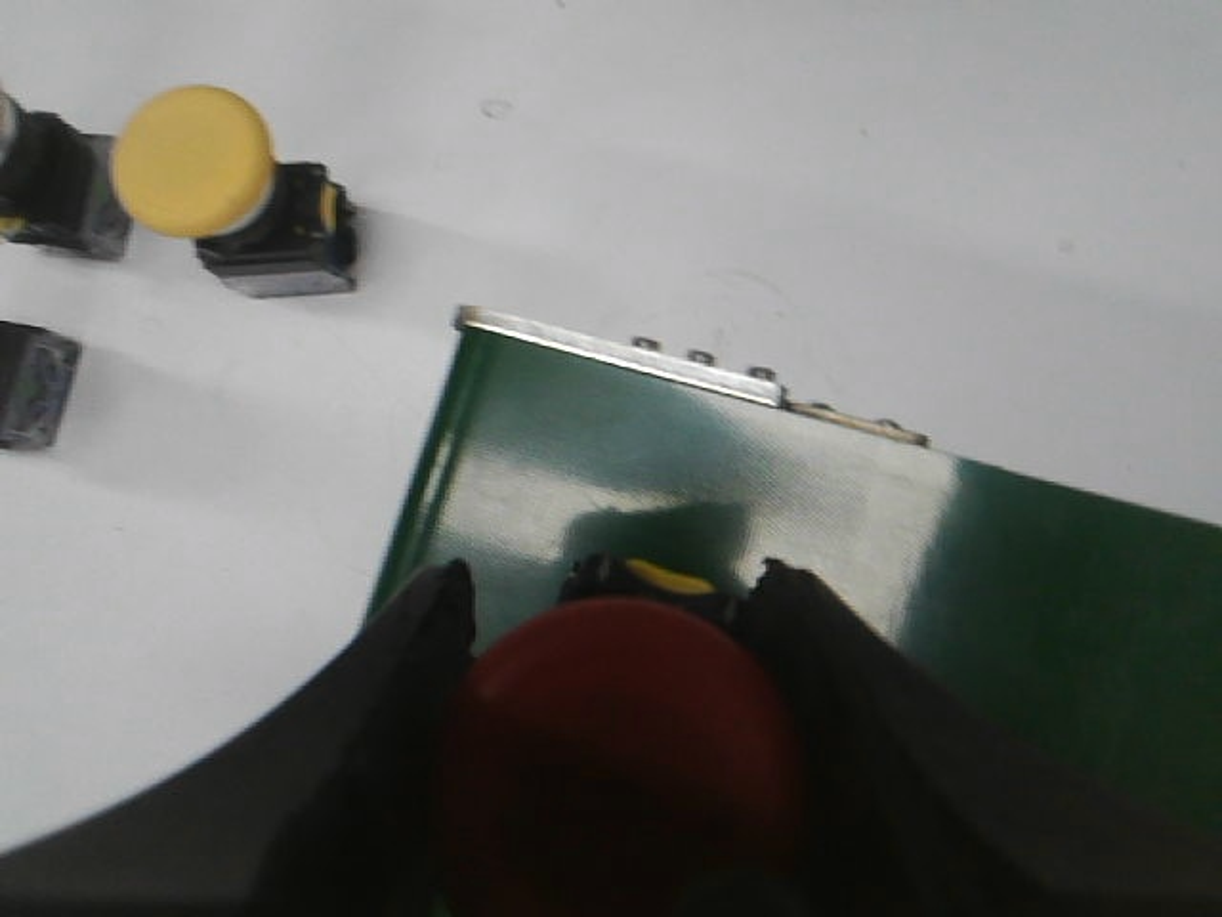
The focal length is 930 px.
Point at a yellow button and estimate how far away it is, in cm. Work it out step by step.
Location: (193, 163)
Opposite edges: (114, 175), (272, 148)
Apparent span = sqrt((272 - 114)**2 + (175 - 148)**2) = 160 px
Real span ~ 3.8 cm
Depth = focal length * real span / apparent span = 930 * 3.8 / 160 = 22.1 cm
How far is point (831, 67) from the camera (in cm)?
29.7
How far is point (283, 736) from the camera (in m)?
0.082
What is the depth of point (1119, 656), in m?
0.201
